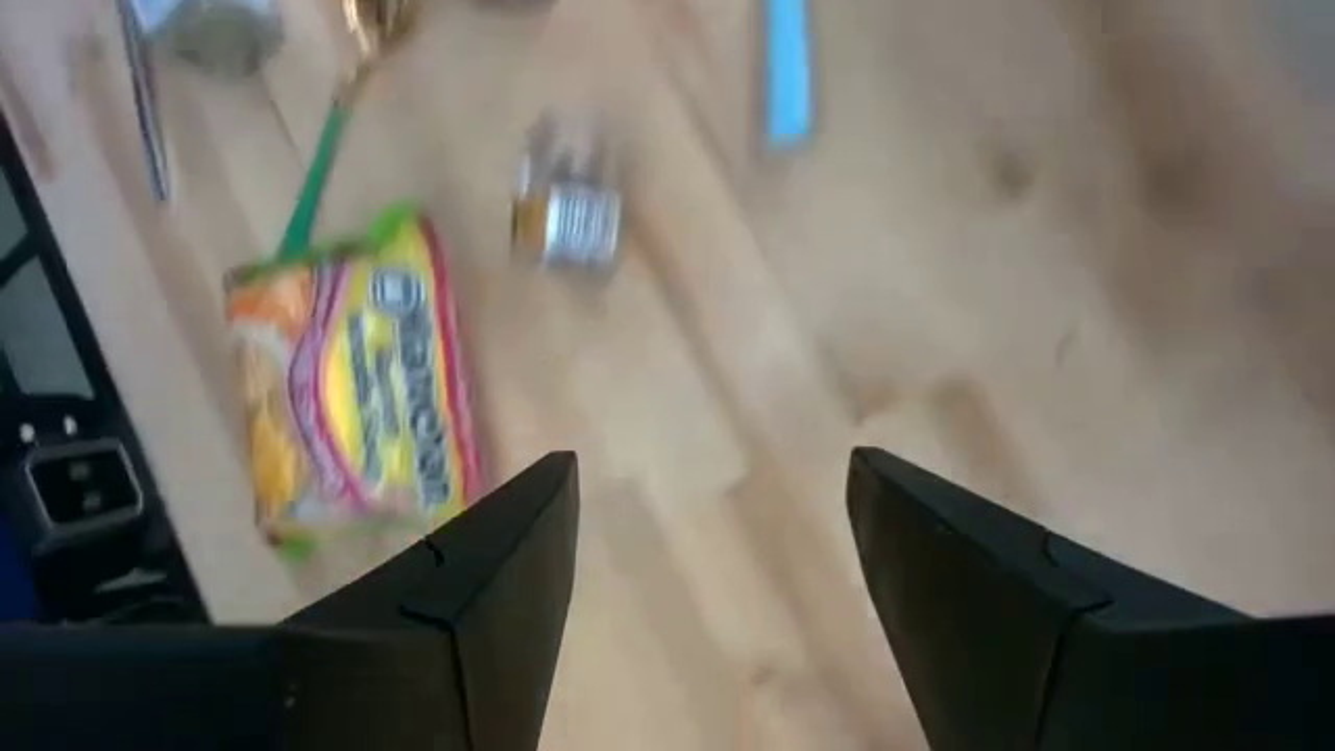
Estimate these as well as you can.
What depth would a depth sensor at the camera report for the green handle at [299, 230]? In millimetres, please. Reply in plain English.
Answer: The range from the camera to the green handle at [299, 230] is 331mm.
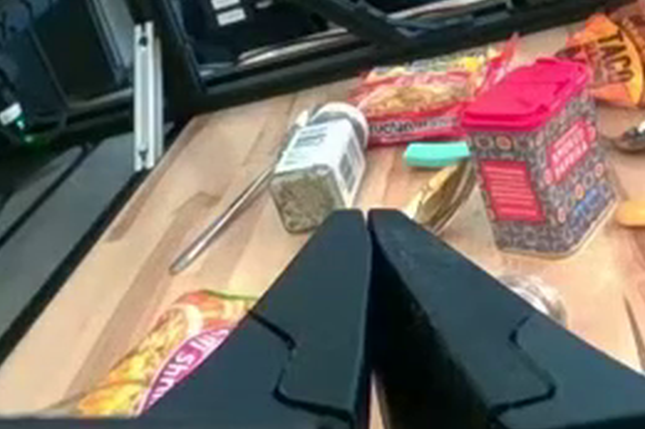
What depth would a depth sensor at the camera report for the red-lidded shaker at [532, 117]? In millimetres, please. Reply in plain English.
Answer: The range from the camera to the red-lidded shaker at [532, 117] is 388mm.
